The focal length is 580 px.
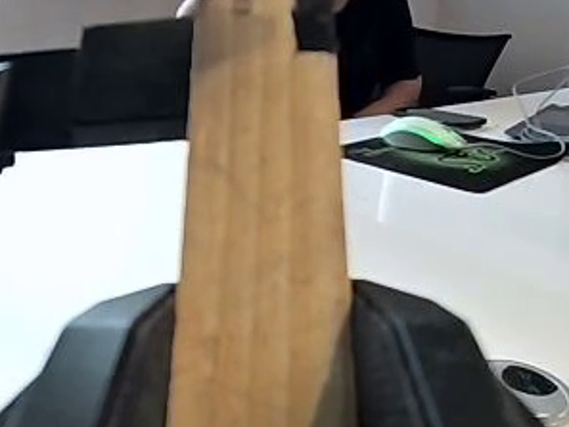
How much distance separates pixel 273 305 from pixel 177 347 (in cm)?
1.6

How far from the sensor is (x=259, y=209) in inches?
3.87

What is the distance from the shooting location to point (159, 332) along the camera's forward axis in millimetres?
79

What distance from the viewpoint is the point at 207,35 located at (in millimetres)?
118

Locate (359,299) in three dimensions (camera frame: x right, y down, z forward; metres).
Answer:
(0.011, 0.013, 0.088)

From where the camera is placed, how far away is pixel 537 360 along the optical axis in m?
0.358

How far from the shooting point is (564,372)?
34.8cm

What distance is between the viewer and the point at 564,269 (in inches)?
19.63

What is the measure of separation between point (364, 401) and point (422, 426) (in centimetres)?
2.0

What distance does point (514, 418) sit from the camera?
0.061m

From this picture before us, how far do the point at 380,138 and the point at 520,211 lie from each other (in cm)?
33.2

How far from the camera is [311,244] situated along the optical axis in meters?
0.095

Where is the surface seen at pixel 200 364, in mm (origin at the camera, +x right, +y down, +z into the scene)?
(-12, 22, 83)

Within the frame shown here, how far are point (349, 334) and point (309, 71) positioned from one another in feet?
0.173

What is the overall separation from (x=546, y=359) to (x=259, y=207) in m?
0.323

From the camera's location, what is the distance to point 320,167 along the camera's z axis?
0.104m

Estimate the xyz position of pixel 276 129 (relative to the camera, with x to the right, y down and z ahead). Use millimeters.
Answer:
(-2, -15, 108)

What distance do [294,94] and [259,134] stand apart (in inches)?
0.44
